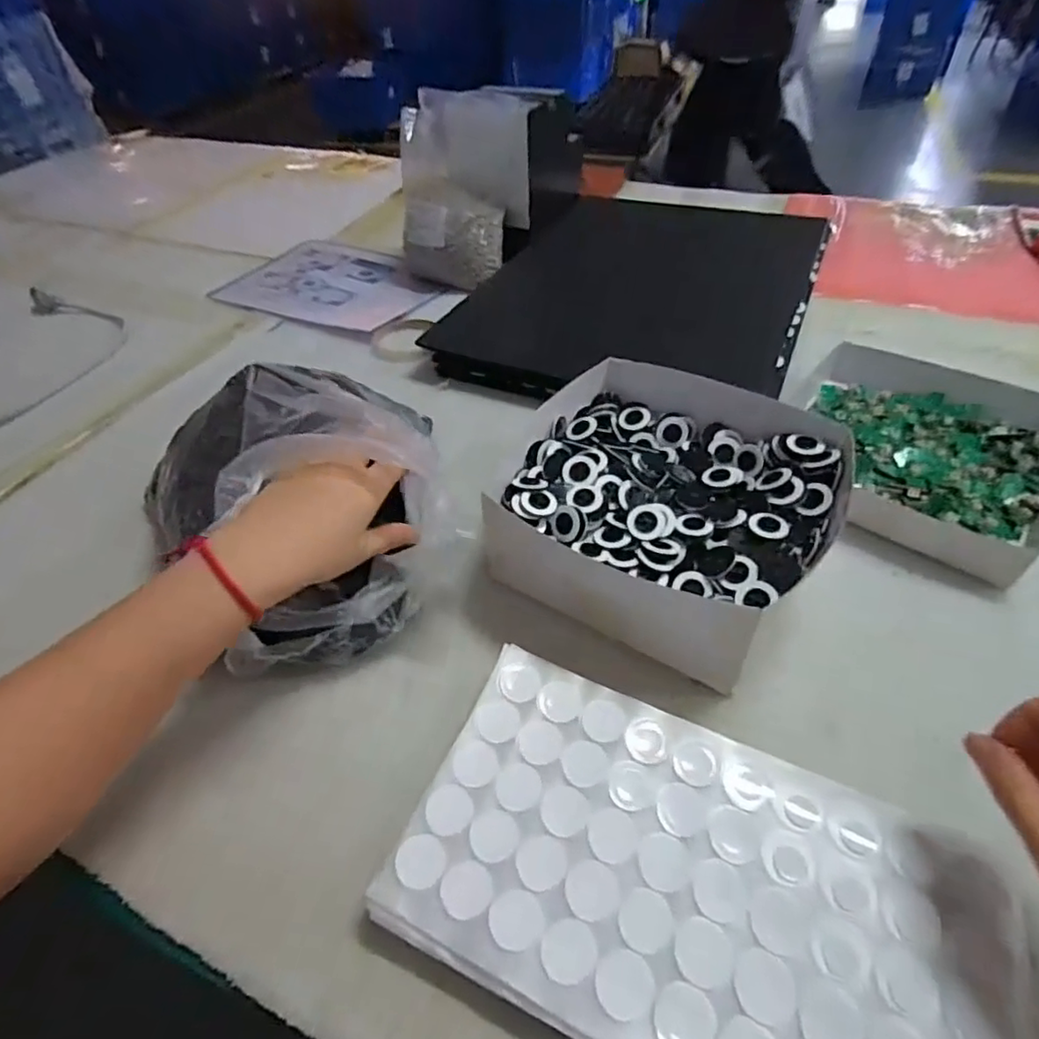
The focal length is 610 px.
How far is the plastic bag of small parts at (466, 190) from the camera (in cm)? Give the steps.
Endpoints: (470, 91), (461, 290)
Actual span ≈ 26.1 cm
Span in pixels = √((470 − 461)² + (290 − 91)²) = 199 px
Depth = focal length × actual span ÷ span in pixels = 610 × 26.1 ÷ 199 = 80.0 cm
